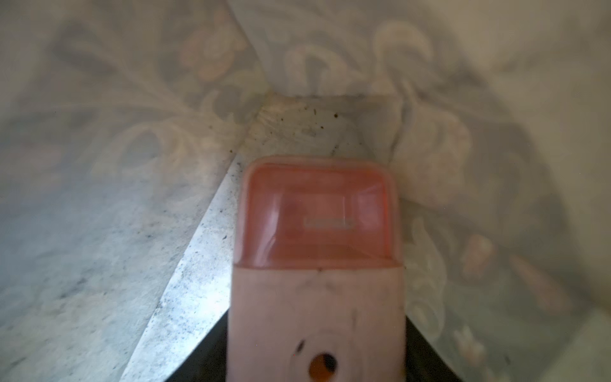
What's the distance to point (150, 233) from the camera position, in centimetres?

11.2 centimetres

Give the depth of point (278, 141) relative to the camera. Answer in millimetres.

120 millimetres

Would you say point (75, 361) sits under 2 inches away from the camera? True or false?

false

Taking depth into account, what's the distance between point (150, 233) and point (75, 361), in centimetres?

6.9 centimetres

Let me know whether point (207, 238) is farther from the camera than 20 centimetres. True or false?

false

